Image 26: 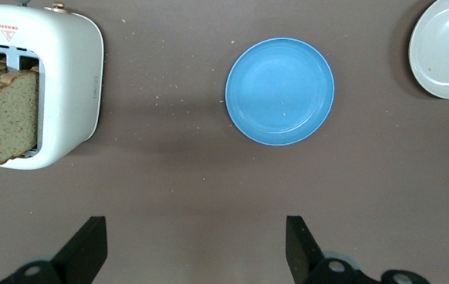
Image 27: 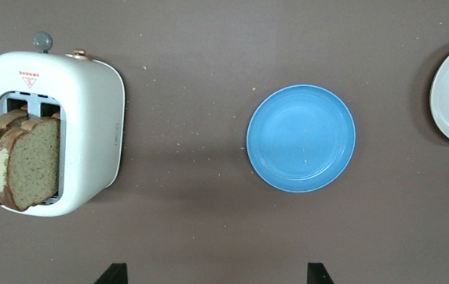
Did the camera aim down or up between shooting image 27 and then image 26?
Down.
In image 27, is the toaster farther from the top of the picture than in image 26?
Yes.
